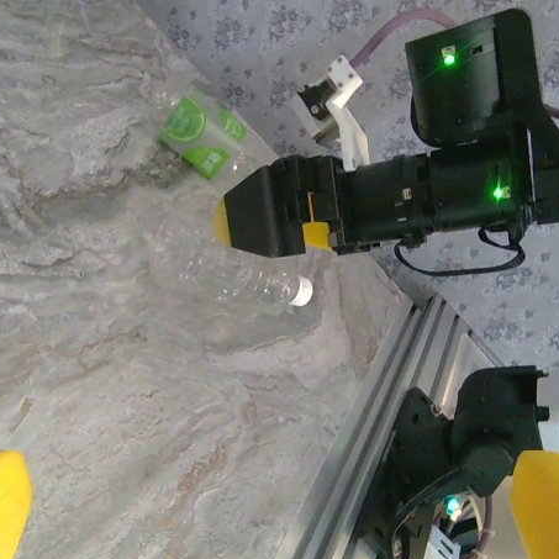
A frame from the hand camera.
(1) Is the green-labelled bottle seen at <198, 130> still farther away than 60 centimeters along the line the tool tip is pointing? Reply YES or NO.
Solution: NO
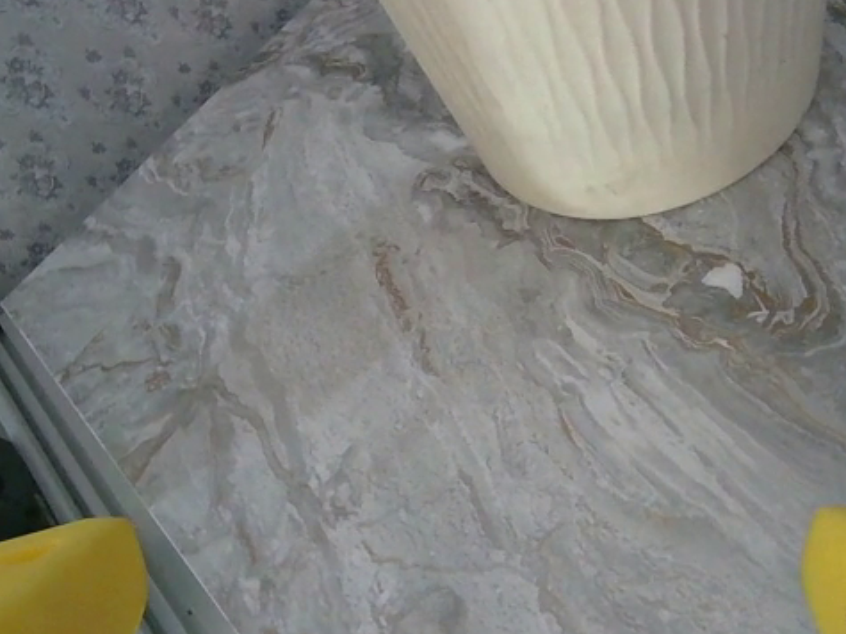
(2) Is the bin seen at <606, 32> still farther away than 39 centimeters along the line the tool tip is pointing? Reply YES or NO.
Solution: NO
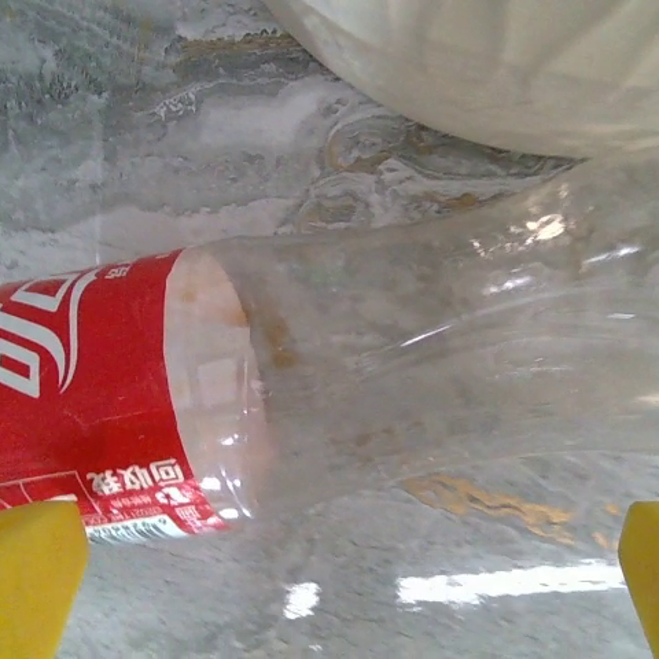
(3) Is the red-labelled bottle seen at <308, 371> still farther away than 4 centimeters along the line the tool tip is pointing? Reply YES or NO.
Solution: YES
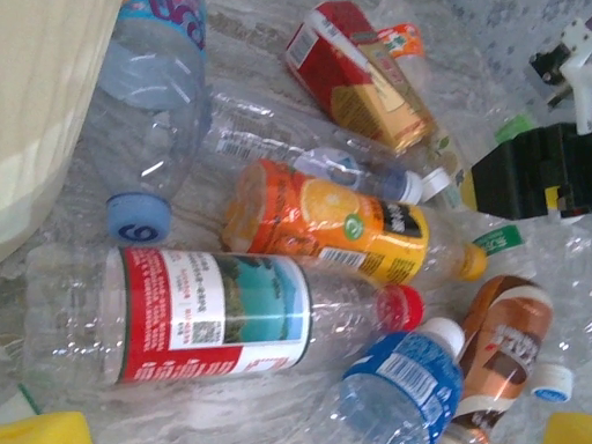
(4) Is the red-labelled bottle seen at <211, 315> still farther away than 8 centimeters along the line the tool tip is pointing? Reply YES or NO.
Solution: YES
